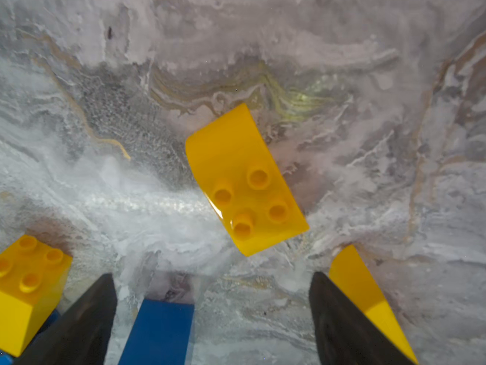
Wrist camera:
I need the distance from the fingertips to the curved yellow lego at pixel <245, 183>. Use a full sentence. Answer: The distance separating the curved yellow lego at pixel <245, 183> from the fingertips is 4.0 cm.
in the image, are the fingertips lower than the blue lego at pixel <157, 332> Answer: No.
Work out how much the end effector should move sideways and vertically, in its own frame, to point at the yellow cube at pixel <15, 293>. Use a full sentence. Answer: To center the yellow cube at pixel <15, 293> on the tool axis, the gripper moves 9.3 cm to the left and 2.7 cm down.
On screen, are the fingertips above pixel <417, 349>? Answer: Yes.
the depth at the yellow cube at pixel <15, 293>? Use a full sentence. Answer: The yellow cube at pixel <15, 293> lies at roughly 12.0 cm from the camera.
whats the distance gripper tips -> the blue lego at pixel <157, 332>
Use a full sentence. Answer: The blue lego at pixel <157, 332> sits 6.5 cm from the gripper's fingertips.
